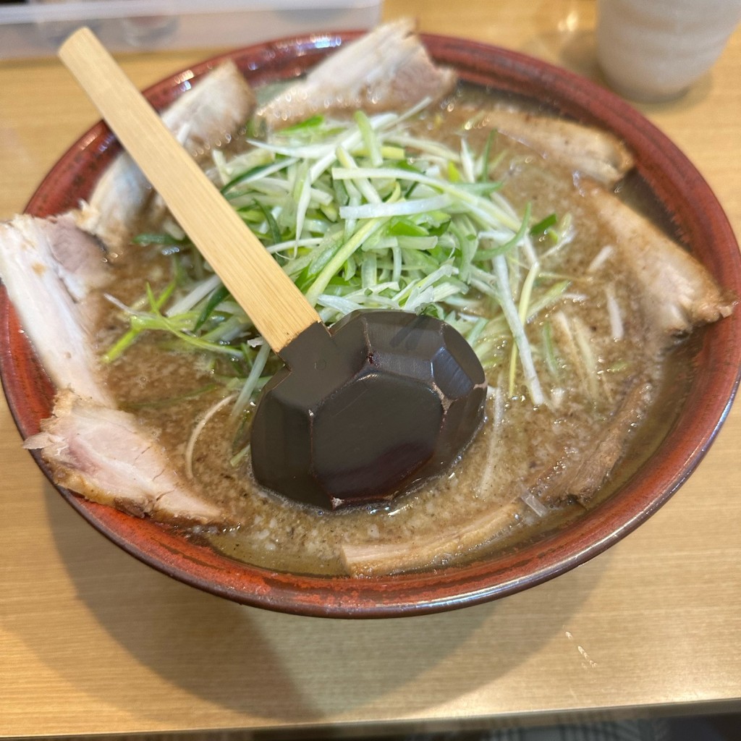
For this photo, is the black plastic ladle or the chashu pork slice located at x=365, y=78 closer to the camera?

black plastic ladle

